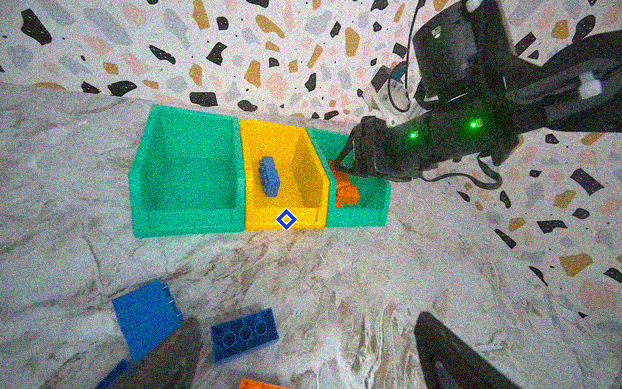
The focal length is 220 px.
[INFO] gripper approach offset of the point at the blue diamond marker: 200 millimetres.
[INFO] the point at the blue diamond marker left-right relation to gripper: Left.
